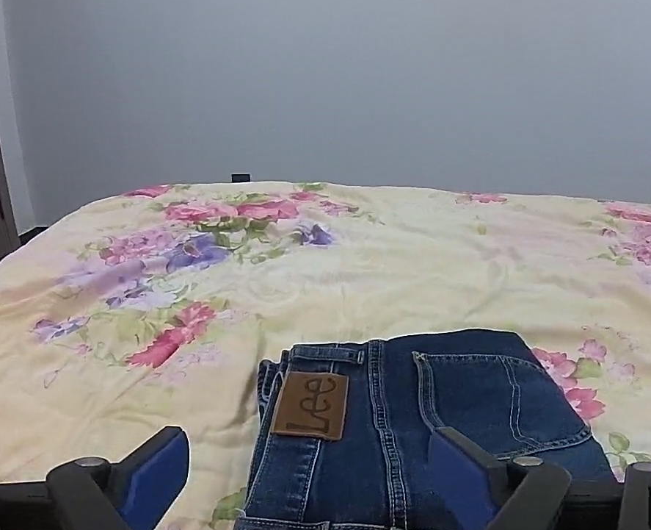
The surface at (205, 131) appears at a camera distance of 2331 mm.
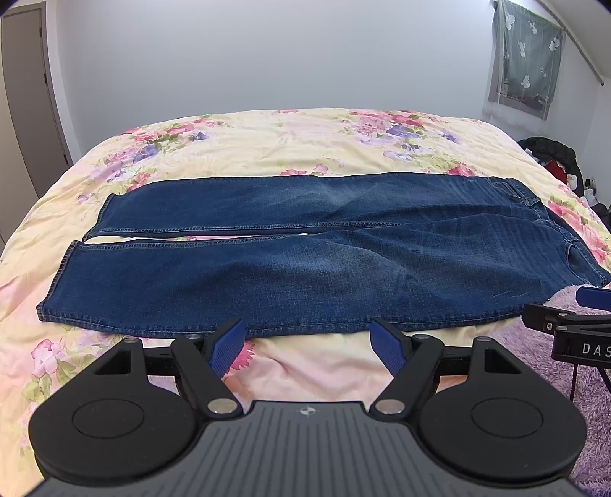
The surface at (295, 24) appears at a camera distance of 1541 mm.
